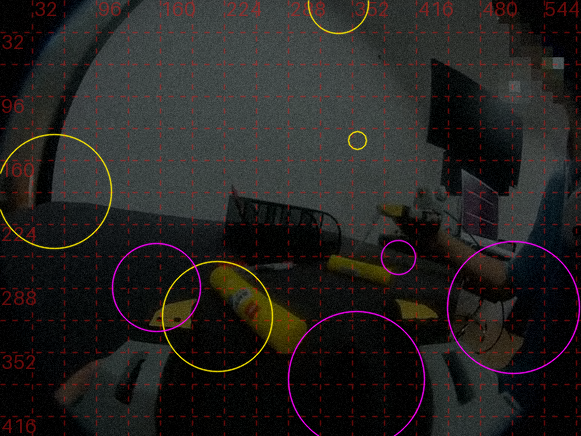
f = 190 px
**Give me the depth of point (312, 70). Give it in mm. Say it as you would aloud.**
seven hundred seventy millimetres

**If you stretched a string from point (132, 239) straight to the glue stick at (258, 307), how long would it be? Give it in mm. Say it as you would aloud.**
two hundred eighty millimetres

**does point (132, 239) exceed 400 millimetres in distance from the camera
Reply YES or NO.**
NO

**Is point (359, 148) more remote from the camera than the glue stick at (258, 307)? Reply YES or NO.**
YES

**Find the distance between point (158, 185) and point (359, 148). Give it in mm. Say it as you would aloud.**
one thousand forty-six millimetres

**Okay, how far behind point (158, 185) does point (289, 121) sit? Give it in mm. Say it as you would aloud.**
two hundred fifty-two millimetres

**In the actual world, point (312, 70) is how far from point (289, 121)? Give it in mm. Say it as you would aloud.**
three hundred sixty-one millimetres

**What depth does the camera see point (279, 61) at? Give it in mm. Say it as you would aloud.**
six hundred fifty-three millimetres

